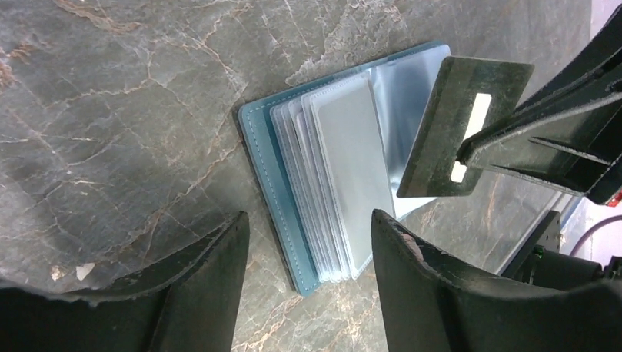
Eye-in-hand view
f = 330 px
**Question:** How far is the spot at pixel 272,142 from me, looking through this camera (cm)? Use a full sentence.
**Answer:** From the lens, the spot at pixel 272,142 is about 14.9 centimetres away.

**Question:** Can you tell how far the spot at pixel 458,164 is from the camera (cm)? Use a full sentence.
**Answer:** The distance from the camera to the spot at pixel 458,164 is 19.4 centimetres.

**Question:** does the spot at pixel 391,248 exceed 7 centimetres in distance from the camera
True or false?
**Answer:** true

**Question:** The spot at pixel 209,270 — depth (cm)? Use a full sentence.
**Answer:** Seen from the camera, the spot at pixel 209,270 lies at a depth of 9.1 centimetres.

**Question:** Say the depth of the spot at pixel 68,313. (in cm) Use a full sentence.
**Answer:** In this image, the depth of the spot at pixel 68,313 is roughly 4.3 centimetres.

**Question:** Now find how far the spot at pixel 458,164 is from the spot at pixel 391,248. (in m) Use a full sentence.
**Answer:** As the crow flies, the spot at pixel 391,248 to the spot at pixel 458,164 is 0.111 metres.

